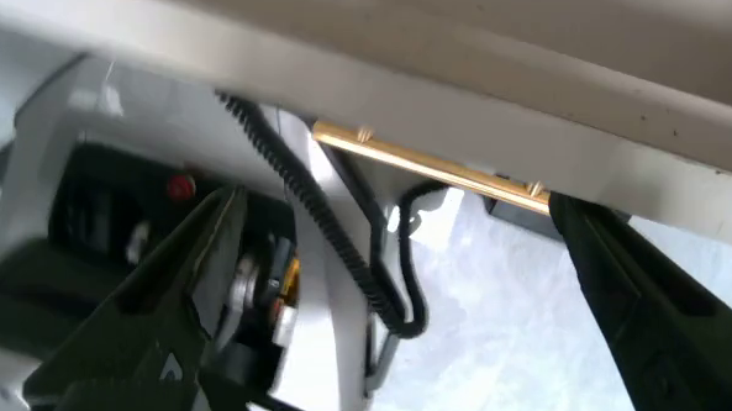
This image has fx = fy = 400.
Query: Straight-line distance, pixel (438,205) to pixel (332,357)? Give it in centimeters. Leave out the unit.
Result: 34.9
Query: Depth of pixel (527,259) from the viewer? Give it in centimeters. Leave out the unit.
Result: 75.7
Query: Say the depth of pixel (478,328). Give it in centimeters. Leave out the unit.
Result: 82.6
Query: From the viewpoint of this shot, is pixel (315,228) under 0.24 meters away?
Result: No.
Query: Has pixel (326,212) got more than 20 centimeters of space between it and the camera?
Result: Yes.
